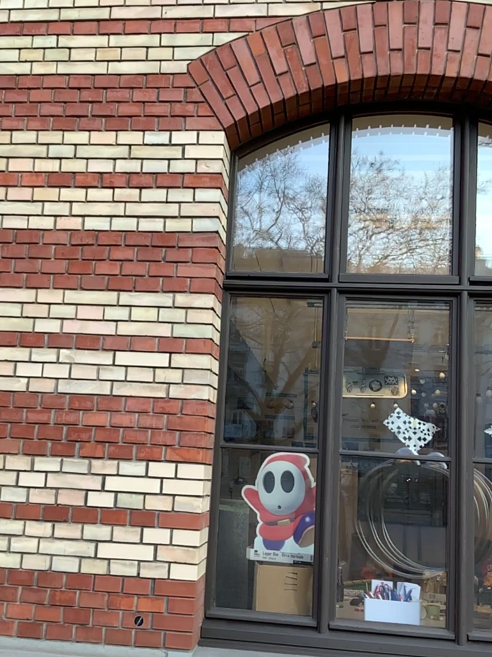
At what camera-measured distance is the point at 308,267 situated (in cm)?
361

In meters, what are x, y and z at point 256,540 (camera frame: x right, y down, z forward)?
(0.05, 1.02, 3.56)

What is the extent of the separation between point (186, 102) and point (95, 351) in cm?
126

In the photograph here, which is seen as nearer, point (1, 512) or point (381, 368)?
point (1, 512)

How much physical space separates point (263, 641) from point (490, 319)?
70.3 inches

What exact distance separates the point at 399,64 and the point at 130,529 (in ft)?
8.01

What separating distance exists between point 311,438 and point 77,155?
1751 mm

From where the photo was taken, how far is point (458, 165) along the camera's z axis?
359cm

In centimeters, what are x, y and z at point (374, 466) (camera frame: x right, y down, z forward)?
(60, 64, 346)

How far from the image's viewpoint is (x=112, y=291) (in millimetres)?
3414

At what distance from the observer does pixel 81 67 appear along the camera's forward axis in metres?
3.64

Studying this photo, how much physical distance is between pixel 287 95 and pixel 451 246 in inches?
41.5

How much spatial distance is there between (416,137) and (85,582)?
3005 mm

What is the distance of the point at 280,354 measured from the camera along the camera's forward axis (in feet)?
11.7

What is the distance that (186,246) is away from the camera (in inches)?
134

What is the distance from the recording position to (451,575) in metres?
3.29

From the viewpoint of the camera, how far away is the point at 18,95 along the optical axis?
3647 mm

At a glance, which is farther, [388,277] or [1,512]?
[388,277]

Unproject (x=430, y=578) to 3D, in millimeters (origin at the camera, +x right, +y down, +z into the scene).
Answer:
(832, 1126, 3349)

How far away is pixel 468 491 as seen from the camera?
334 centimetres
